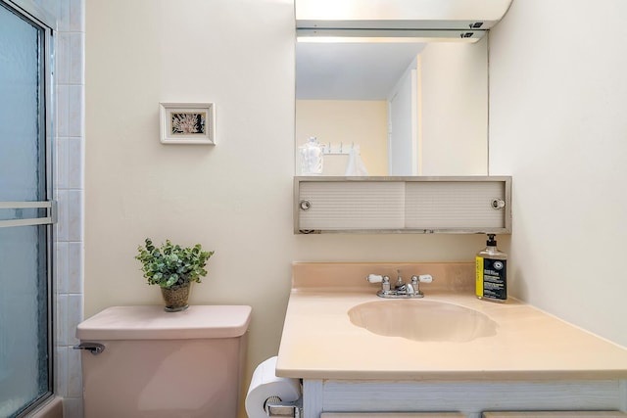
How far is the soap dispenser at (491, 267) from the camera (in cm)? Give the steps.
Edges: (491, 233), (491, 300)
Physical size ≈ 19.7 cm
Apparent size = 300 - 233 = 67 px
Focal length ≈ 360 px
Distance = focal length * physical size / apparent size = 360 * 19.7 / 67 = 105.9 cm
